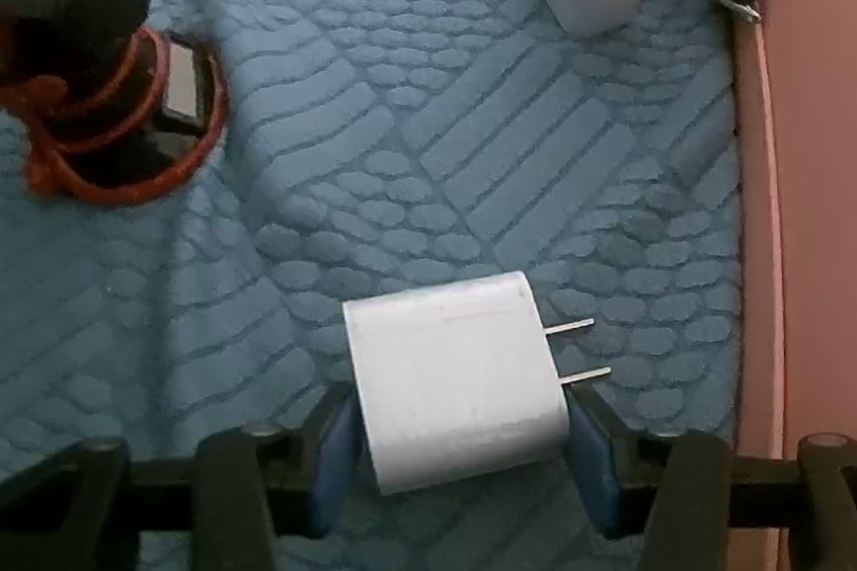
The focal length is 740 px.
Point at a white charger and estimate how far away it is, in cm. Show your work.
Position in the image: (458, 386)
Opposite edges: (464, 282), (499, 468)
Span in the image = √((499 − 464)² + (468 − 282)²) = 189 px
Actual span ≈ 3.6 cm
Distance = focal length × actual span ÷ span in the image = 740 × 3.6 ÷ 189 = 14.1 cm
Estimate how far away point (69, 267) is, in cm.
21.1
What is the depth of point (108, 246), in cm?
21.6
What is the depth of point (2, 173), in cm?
22.7
